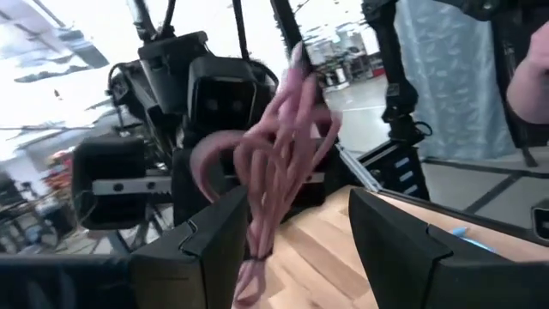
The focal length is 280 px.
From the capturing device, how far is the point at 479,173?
210.5 cm

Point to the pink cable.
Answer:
(279, 163)

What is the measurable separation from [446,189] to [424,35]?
3.794 feet

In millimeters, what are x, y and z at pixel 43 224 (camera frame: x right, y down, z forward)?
(-3546, 1022, 4177)

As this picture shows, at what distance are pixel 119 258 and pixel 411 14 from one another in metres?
2.470

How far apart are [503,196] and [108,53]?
4.790 metres

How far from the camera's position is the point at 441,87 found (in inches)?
83.91

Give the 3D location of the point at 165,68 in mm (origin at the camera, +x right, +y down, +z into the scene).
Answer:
(-96, -77, 241)

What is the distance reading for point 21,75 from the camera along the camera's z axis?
381.9 centimetres

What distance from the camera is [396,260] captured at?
72mm

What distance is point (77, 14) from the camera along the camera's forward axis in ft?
12.291

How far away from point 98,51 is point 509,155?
4972mm

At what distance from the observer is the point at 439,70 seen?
207.8cm

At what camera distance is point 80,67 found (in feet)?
13.091

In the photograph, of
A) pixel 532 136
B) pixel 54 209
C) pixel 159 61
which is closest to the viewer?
pixel 159 61

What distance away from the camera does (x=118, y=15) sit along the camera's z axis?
3.855 metres

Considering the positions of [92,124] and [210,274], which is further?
[92,124]

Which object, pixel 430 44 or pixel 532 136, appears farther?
pixel 430 44
